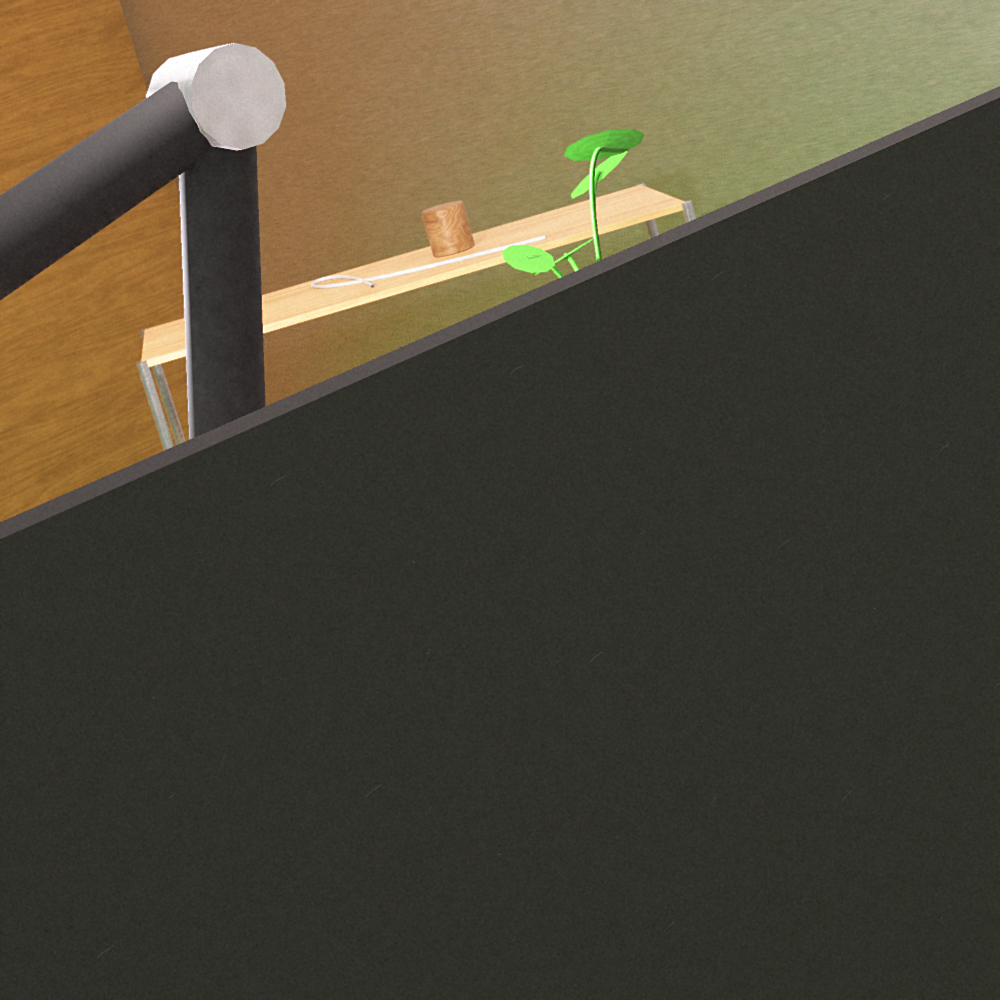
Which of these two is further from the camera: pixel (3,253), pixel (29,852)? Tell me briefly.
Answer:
Pixel (3,253) lies farther out.
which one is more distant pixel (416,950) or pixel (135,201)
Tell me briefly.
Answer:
It's pixel (135,201).
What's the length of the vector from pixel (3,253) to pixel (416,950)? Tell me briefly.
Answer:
Best guess: 2.1 ft.
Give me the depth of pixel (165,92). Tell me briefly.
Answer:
The camera is 4.3 ft from pixel (165,92).
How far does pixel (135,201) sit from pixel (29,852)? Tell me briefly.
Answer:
It's about 2.4 ft.
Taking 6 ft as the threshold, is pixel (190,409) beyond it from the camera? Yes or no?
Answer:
No.
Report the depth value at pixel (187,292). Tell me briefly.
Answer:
I'd say 4.4 ft.
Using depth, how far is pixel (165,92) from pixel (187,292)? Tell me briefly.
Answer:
Straight line: 0.4 ft.
